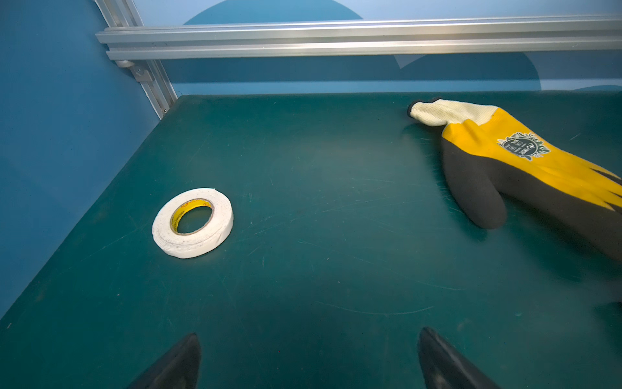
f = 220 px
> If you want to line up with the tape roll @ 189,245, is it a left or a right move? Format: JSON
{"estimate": "left"}
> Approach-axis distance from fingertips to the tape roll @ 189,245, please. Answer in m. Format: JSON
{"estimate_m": 0.100}
